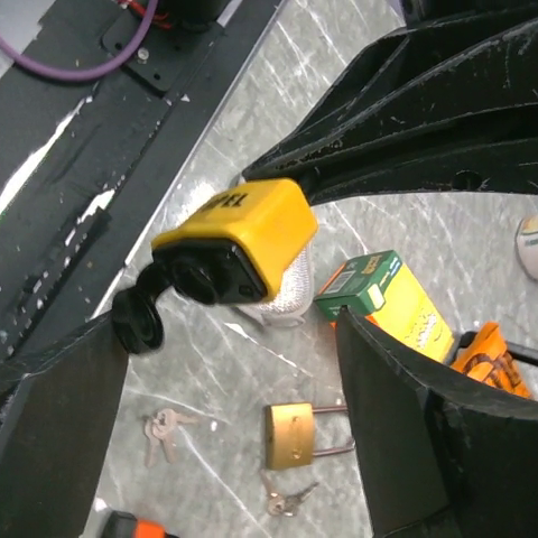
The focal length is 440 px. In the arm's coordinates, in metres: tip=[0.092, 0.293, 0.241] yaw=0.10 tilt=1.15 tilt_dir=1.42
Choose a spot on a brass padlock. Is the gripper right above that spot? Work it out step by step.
Brass padlock: at (289, 420)
Going straight down, the gripper lands at: (231, 321)
Offset right in the picture ≈ 0.174 m
Offset up in the picture ≈ -0.067 m
Picture right, in the arm's axes = (cos(yaw), sin(yaw)) = (cos(0.10), sin(0.10)) = (0.995, 0.100)
Picture up, in the arm's axes = (-sin(yaw), cos(yaw)) = (-0.100, 0.995)
Move = offset right · picture right + offset up · picture up = 0.174 · (0.995, 0.100) + (-0.067) · (-0.100, 0.995) = (0.180, -0.049) m
New position = tip + move = (0.092, 0.293) + (0.180, -0.049) = (0.272, 0.244) m
Length of the move = √(0.180² + (-0.049)²) = 0.187 m
Lined up (within 0.02 m)? 0.187 ≥ 0.02, so no
